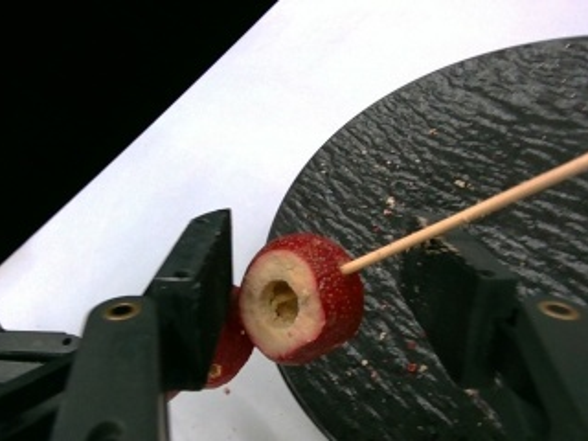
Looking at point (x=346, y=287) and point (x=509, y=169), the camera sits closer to point (x=346, y=287).
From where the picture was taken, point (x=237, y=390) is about 18.9 cm away.
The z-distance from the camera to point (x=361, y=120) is 23.0 cm.
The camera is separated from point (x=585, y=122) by 16.8 cm.
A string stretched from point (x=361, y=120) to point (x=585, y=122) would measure 10.5 cm.
